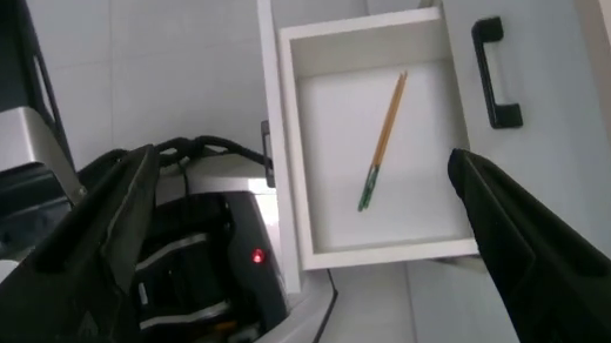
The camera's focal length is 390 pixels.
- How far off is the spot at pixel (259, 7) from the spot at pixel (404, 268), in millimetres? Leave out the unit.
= 642
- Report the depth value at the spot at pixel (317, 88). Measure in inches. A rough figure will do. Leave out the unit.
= 26
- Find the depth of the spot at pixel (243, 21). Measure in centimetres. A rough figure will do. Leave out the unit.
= 111
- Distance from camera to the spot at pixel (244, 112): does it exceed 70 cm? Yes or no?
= Yes
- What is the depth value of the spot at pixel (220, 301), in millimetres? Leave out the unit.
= 798
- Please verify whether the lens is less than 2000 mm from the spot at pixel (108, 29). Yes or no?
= Yes
